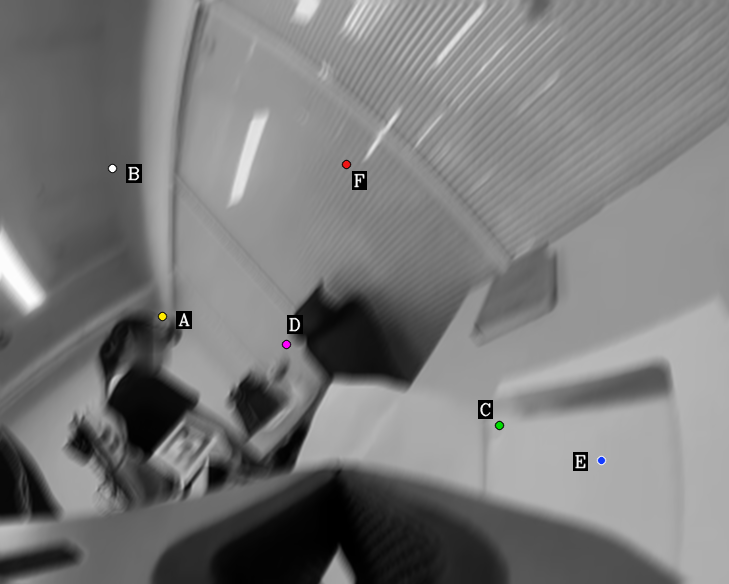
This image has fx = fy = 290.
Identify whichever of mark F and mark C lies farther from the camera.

Mark F.

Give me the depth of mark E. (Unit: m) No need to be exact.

Roughly 0.2 m.

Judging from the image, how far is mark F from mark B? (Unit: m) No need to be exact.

Roughly 2.8 m.

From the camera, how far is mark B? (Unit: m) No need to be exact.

Roughly 2.2 m.

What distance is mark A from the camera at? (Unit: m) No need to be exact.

Roughly 3.4 m.

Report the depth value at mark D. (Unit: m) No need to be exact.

Roughly 2.0 m.

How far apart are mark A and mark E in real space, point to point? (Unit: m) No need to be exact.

Roughly 4.4 m.

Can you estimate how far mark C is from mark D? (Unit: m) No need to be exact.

Roughly 1.8 m.

